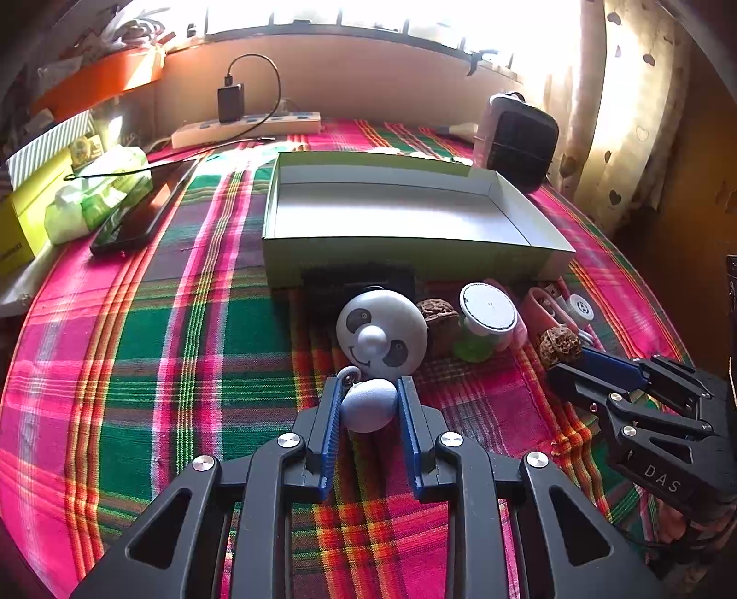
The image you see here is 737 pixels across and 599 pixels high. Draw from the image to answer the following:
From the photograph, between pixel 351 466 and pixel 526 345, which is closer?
pixel 351 466

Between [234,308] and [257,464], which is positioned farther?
[234,308]

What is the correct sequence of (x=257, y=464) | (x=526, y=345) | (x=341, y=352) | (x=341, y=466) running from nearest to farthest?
(x=257, y=464), (x=341, y=466), (x=341, y=352), (x=526, y=345)

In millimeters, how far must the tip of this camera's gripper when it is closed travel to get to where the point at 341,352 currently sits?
24

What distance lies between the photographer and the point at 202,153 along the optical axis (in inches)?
12.12

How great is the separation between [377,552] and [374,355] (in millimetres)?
87

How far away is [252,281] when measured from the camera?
0.17 m

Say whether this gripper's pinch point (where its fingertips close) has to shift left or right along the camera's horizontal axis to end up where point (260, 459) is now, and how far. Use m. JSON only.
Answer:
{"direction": "left", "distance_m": 0.029}

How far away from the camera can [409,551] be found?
0.278ft

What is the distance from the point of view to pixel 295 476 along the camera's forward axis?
6.6 cm

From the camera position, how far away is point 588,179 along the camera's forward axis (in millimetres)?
627

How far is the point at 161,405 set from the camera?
0.11 meters

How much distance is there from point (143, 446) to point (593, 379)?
0.23 meters

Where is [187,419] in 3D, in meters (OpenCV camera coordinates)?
(-0.085, 0.050, 0.107)

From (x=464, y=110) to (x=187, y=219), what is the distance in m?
0.64

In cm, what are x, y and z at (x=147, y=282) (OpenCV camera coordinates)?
(-15.3, -2.1, 15.3)

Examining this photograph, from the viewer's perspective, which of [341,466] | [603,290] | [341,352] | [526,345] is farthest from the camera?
[603,290]

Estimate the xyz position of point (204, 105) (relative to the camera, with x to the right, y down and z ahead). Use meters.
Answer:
(-0.338, -0.427, 0.394)

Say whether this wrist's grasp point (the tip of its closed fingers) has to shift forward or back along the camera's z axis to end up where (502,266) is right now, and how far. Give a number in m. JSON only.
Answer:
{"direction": "forward", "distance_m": 0.054}

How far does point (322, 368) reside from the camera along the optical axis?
0.14m

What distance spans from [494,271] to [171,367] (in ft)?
0.70

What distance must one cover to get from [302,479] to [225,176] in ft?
1.00

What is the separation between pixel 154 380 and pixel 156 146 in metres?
0.49

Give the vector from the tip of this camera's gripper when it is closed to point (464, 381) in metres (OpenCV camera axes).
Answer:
(0.051, 0.002, 0.011)

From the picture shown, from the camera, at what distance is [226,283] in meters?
0.16

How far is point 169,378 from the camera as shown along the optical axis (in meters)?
0.12

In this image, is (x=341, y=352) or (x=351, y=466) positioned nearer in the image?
(x=351, y=466)
